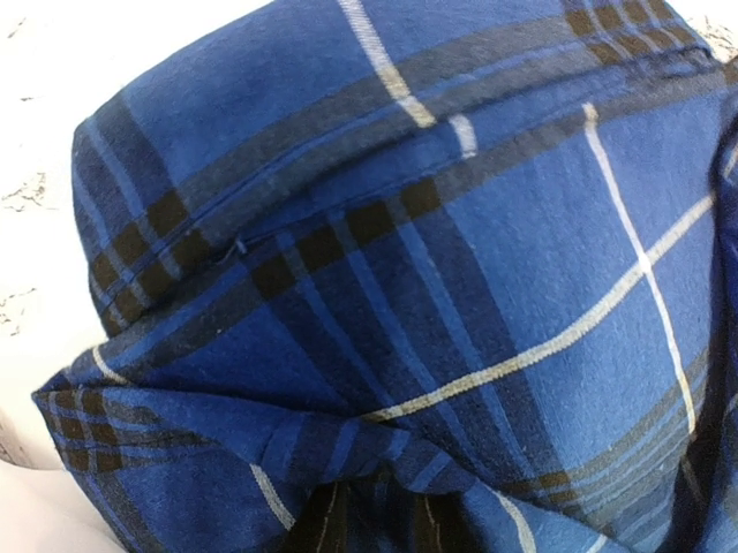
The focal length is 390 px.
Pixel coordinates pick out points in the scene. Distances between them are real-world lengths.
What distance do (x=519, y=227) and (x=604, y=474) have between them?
0.067 m

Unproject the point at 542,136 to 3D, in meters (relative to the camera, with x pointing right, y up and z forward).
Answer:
(0.039, 0.034, 0.081)

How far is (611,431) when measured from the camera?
0.080m

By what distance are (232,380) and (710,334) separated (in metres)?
0.133

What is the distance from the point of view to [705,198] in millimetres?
84

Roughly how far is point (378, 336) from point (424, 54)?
67 millimetres

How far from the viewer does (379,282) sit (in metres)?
0.081

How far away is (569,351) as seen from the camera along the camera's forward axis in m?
0.077

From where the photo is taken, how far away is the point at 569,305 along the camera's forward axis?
0.254 ft

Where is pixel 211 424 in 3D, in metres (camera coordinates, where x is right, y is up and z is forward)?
(-0.039, -0.033, 0.082)

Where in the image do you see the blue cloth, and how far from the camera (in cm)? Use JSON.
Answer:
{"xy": [382, 265], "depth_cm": 8.1}

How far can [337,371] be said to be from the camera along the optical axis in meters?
0.084

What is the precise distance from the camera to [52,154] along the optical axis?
0.308 feet

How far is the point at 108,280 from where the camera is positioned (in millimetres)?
88

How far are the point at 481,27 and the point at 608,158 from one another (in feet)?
0.151
